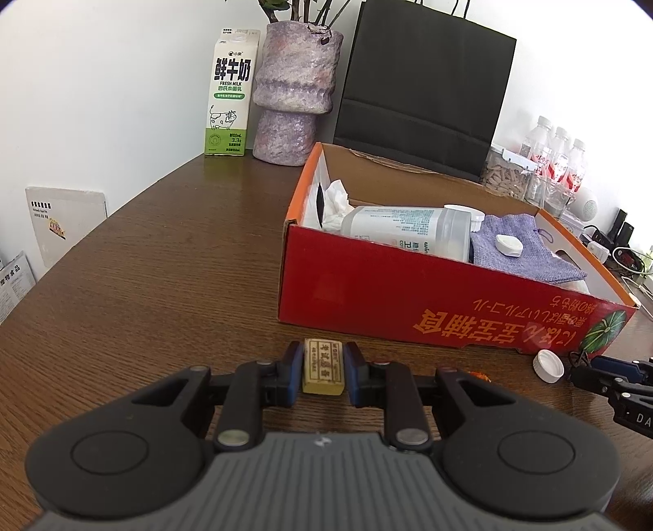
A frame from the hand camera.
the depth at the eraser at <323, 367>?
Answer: 134 mm
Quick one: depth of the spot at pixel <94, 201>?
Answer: 645 mm
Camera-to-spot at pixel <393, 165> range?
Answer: 343 mm
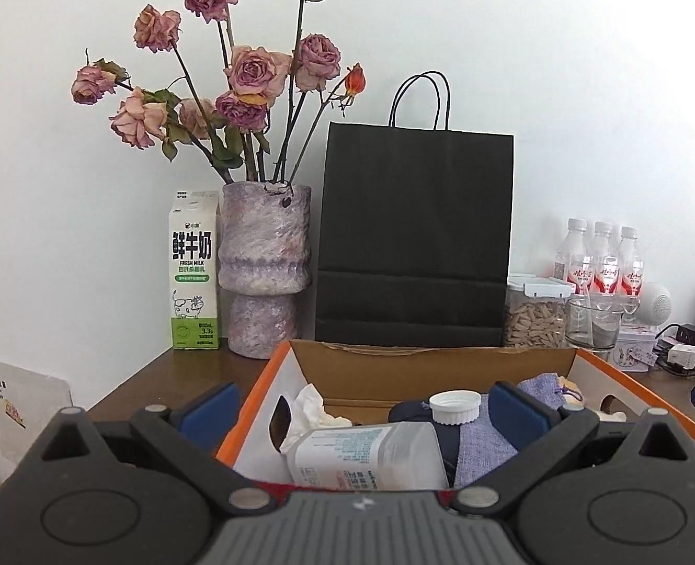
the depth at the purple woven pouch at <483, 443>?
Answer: 244 mm
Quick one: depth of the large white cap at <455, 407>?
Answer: 275 mm
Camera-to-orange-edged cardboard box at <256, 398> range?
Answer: 262 mm
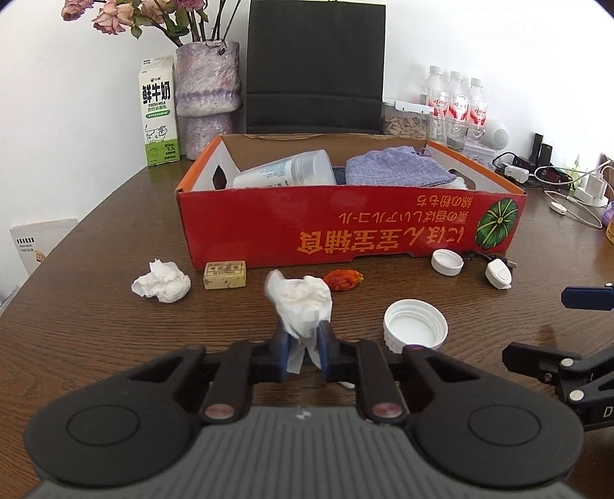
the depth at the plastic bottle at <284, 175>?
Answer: 211 mm
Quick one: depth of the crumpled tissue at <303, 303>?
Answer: 140 mm
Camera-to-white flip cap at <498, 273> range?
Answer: 212 mm
